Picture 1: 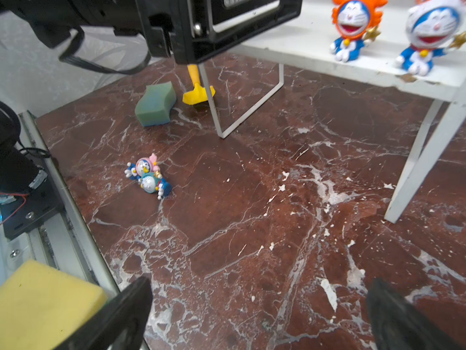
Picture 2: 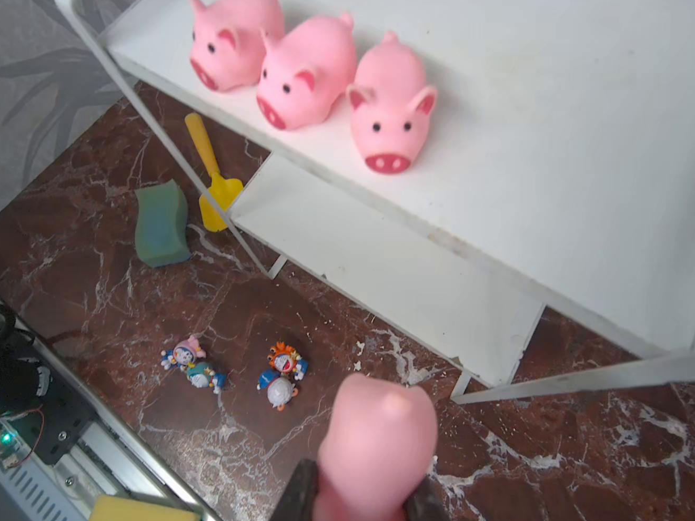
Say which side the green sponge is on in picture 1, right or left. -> left
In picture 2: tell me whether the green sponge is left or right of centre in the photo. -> left
